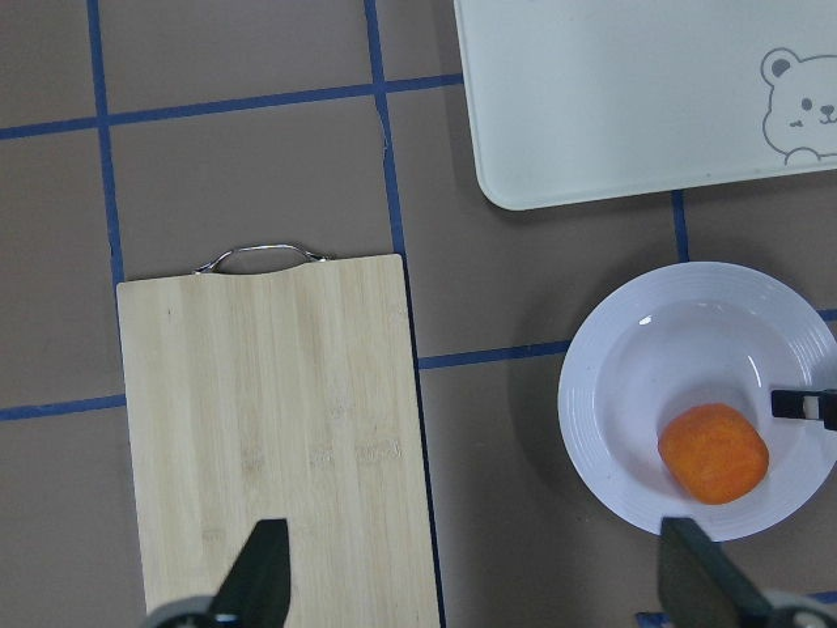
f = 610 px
**Question:** How much should the claw move across and up or down to aim at the plate at (696, 332)?
**Answer:** 0.212 meters right, 0.005 meters up.

**Question:** The gripper needs to line up with the orange at (713, 452); what side-to-side move does that take?
**Answer:** 0.202 meters right.

**Question:** How far is it, along the gripper's heading, from the fingertips to the orange at (713, 452)?
**Answer:** 0.286 meters.

